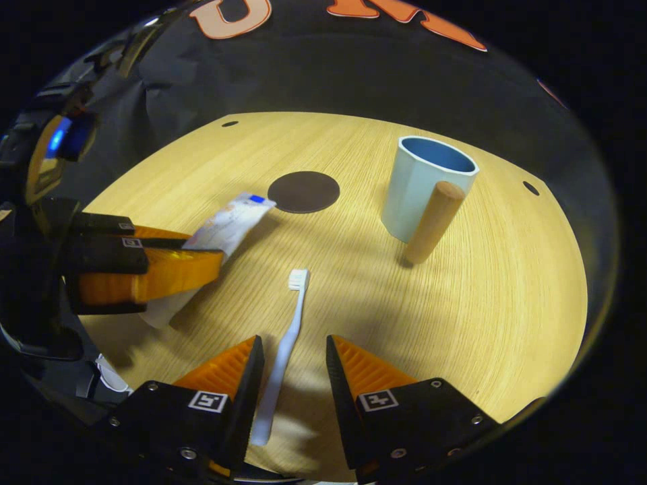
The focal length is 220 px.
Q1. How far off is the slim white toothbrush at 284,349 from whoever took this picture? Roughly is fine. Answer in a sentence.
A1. The estimated depth of the slim white toothbrush at 284,349 from the camera is 6 in.

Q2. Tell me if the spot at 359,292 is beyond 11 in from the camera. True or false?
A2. False.

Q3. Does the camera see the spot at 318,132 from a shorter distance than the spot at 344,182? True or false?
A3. False.

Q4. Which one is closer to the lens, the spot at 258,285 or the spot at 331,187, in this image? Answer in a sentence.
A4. Comparing how far the spot at 258,285 and the spot at 331,187 are from the camera, the nearer is the spot at 258,285.

